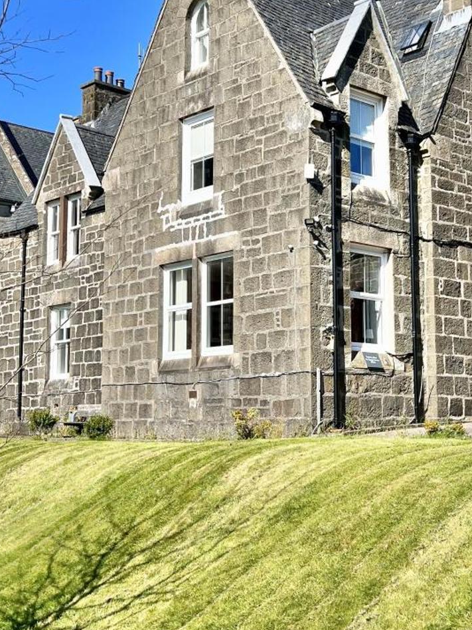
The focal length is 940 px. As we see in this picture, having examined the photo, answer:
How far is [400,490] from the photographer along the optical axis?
9.52 m

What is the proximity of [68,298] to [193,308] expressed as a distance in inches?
256

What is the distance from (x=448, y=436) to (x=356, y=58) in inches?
307

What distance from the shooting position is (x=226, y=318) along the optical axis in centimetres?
1885

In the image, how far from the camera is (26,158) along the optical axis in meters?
40.5

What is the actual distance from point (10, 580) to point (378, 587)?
5.00 meters

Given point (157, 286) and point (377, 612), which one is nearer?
point (377, 612)

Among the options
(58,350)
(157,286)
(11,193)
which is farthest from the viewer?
(11,193)

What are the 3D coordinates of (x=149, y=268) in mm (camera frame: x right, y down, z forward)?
(-1901, -1033, 20660)

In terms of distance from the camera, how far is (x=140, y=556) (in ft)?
34.2

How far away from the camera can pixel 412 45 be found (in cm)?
2052

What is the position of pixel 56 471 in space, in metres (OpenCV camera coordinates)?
(-2.79, 2.43, 14.81)

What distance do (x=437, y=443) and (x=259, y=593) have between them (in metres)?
3.99

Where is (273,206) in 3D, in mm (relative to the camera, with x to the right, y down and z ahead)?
(712, -2039, 17583)

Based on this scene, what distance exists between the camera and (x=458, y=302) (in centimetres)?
1867

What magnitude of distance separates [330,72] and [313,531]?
34.6ft

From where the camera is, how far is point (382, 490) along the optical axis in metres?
9.65

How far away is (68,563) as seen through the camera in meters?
10.9

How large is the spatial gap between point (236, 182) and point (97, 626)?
11.1m

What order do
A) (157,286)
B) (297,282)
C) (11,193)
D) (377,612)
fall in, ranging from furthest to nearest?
(11,193), (157,286), (297,282), (377,612)

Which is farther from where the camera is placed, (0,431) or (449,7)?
(0,431)

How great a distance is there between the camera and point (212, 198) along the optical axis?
19.1 m

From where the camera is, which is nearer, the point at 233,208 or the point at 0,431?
the point at 233,208
